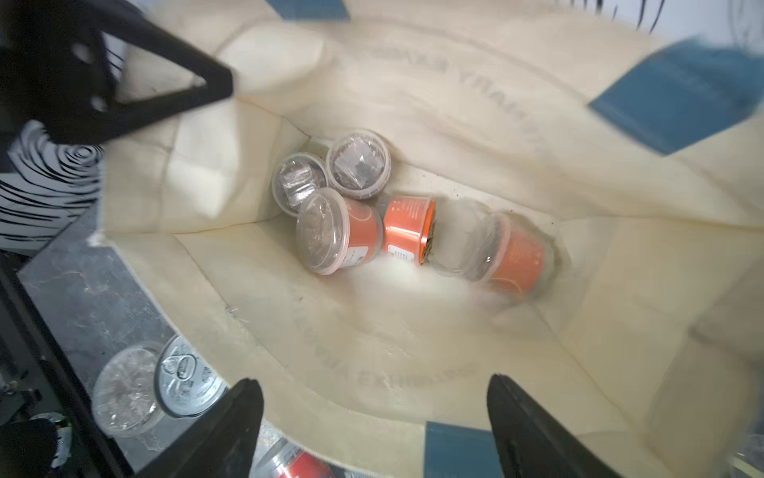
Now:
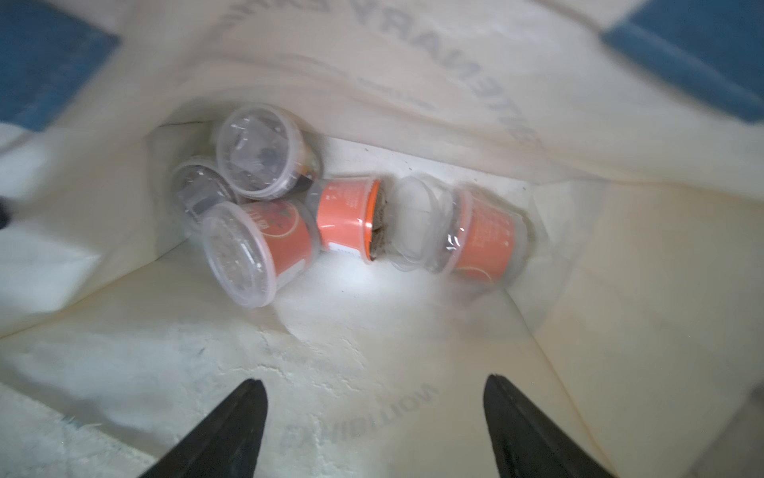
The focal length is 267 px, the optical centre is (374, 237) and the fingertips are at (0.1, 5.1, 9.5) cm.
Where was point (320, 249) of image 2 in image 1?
[379, 249]
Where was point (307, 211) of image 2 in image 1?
[378, 214]
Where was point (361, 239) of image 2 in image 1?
[418, 243]
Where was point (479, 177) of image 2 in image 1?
[515, 208]
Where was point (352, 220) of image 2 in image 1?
[412, 228]
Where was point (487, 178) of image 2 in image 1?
[522, 210]
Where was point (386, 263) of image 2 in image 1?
[430, 269]
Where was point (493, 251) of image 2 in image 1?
[525, 267]
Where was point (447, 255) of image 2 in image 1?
[487, 265]
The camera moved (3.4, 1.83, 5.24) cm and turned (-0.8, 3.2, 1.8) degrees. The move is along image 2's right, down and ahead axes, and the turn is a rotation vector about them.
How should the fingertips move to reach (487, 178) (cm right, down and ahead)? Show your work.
Match in image 1: (522, 210)
Lens distortion: small, but non-square pixels can throw off triangulation
Estimated depth ≈ 24.5 cm
Right of the camera ≈ 10.3 cm
Down from the camera ≈ -5.1 cm
From the fingertips = (right, down, depth) - fingertips = (10.3, -5.1, 24.5) - (0.1, 5.1, 9.5) = (10.2, -10.2, 15.0) cm
Between the fingers? no
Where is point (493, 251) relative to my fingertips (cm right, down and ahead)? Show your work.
Match in image 1: (525, 267)
Lens distortion: small, but non-square pixels can throw off triangulation
Estimated depth ≈ 20.7 cm
Right of the camera = (x - centre x) × depth / focal length = (493 - 374) × 20.7 / 267 = 9.2 cm
Down from the camera = (y - centre y) × depth / focal length = (251 - 237) × 20.7 / 267 = 1.1 cm
From the fingertips = (right, down, depth) - fingertips = (9.2, 1.1, 20.7) - (0.1, 5.1, 9.5) = (9.1, -4.0, 11.2) cm
Between the fingers? no
